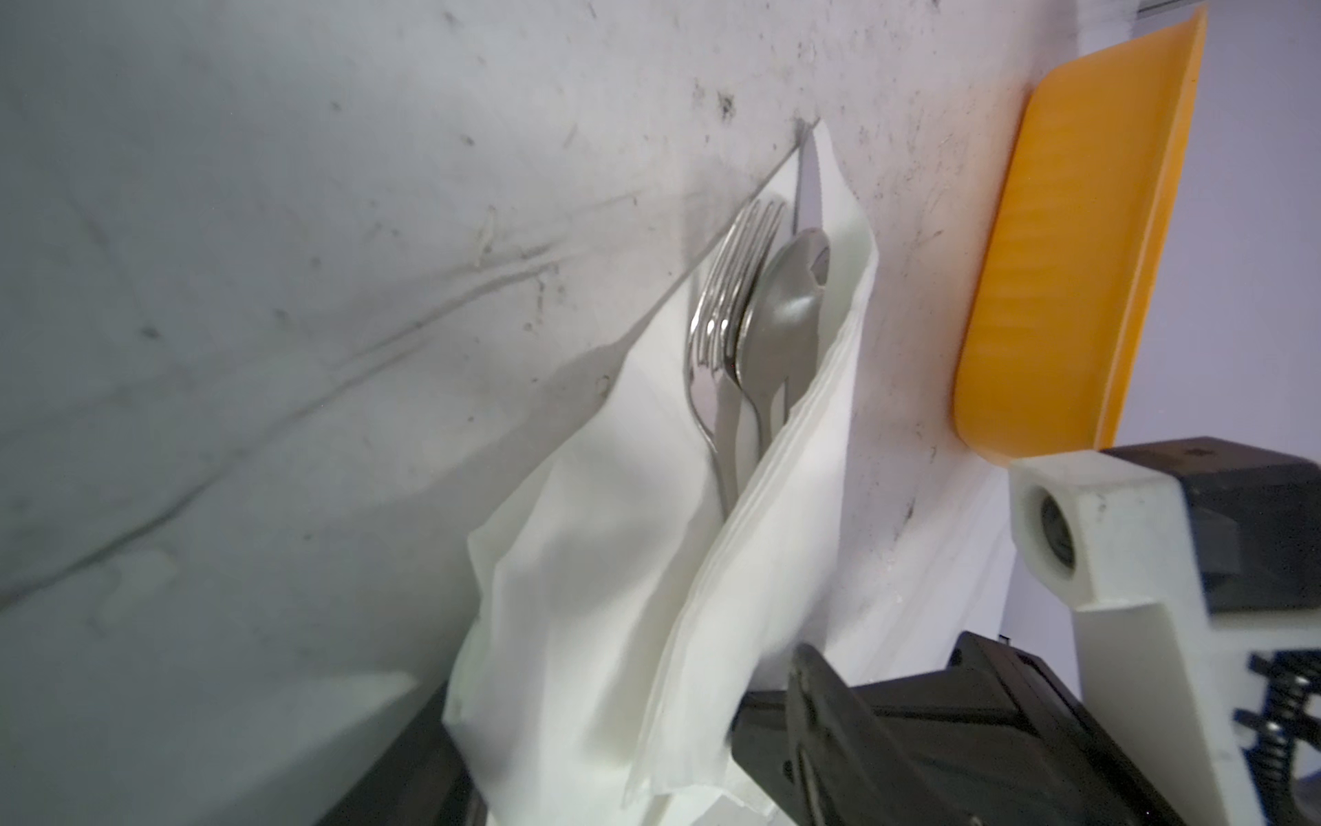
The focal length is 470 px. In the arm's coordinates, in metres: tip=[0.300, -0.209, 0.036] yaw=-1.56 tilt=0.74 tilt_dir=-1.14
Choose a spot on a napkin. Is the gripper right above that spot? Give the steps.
Napkin: pixel (640, 597)
Spot straight below the gripper: (600, 636)
Gap right in the image ≈ 0.012 m
Gap up in the image ≈ 0.004 m
Image right, in the arm's axes = (cos(yaw), sin(yaw)) = (cos(-1.56), sin(-1.56)) = (0.011, -1.000)
Image up, in the arm's axes = (-sin(yaw), cos(yaw)) = (1.000, 0.011)
Move = gap right × image right + gap up × image up = 0.012 × (0.011, -1.000) + 0.004 × (1.000, 0.011) = (0.004, -0.012) m
Target = tip + move = (0.300, -0.209) + (0.004, -0.012) = (0.304, -0.221) m
Distance to move = √(0.004² + (-0.012)²) = 0.013 m
Lined up (within 0.02 m)? 0.013 < 0.02, so yes
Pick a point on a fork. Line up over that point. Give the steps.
Fork: pixel (713, 331)
Spot straight below the gripper: (600, 636)
Gap right in the image ≈ 0.040 m
Gap up in the image ≈ 0.063 m
Image right, in the arm's axes = (cos(yaw), sin(yaw)) = (cos(-1.56), sin(-1.56)) = (0.011, -1.000)
Image up, in the arm's axes = (-sin(yaw), cos(yaw)) = (1.000, 0.011)
Move = gap right × image right + gap up × image up = 0.040 × (0.011, -1.000) + 0.063 × (1.000, 0.011) = (0.063, -0.039) m
Target = tip + move = (0.300, -0.209) + (0.063, -0.039) = (0.363, -0.248) m
Distance to move = √(0.063² + (-0.039)²) = 0.074 m
Lined up already (within 0.02 m)? 0.074 ≥ 0.02, so no
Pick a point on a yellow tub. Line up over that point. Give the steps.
Yellow tub: pixel (1066, 285)
Spot straight below the gripper: (600, 636)
Gap right in the image ≈ 0.266 m
Gap up in the image ≈ 0.080 m
Image right, in the arm's axes = (cos(yaw), sin(yaw)) = (cos(-1.56), sin(-1.56)) = (0.011, -1.000)
Image up, in the arm's axes = (-sin(yaw), cos(yaw)) = (1.000, 0.011)
Move = gap right × image right + gap up × image up = 0.266 × (0.011, -1.000) + 0.080 × (1.000, 0.011) = (0.083, -0.265) m
Target = tip + move = (0.300, -0.209) + (0.083, -0.265) = (0.383, -0.474) m
Distance to move = √(0.083² + (-0.265)²) = 0.278 m
Lined up already (within 0.02 m)? 0.278 ≥ 0.02, so no
